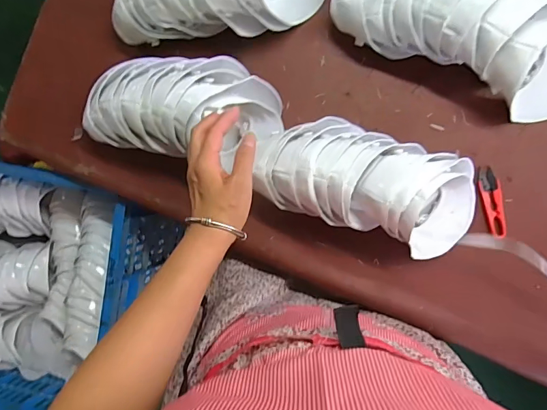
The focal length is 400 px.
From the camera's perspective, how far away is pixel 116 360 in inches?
14.13

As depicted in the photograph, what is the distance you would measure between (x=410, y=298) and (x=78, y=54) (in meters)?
0.65

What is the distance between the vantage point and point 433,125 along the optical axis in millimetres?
612

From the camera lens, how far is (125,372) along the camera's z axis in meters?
0.36

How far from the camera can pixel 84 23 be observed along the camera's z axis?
638 millimetres

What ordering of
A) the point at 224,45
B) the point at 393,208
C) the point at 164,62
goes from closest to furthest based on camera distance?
1. the point at 393,208
2. the point at 164,62
3. the point at 224,45

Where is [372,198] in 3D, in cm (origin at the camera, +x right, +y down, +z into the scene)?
(12.0, -0.9, 51.2)

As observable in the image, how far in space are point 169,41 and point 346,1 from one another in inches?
10.70

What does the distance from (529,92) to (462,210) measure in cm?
18.5

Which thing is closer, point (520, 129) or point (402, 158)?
point (402, 158)

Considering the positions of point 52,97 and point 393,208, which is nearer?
point 393,208

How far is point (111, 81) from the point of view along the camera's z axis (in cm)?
55.8

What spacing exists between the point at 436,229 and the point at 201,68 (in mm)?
393

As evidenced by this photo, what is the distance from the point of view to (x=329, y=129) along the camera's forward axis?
1.839ft

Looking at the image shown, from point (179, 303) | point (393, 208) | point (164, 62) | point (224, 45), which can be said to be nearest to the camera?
point (179, 303)

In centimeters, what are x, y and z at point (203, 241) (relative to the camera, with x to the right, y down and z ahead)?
(-7.5, 3.9, 42.1)

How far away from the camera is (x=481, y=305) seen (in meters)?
0.61

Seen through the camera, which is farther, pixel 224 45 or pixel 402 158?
pixel 224 45

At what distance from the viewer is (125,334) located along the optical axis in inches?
14.69

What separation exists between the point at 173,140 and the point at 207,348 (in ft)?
0.92

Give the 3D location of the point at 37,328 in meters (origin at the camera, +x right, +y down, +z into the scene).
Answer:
(-0.540, 0.281, 0.884)

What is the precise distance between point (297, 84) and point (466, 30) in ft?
0.76

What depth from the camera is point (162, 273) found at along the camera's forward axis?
1.337 ft
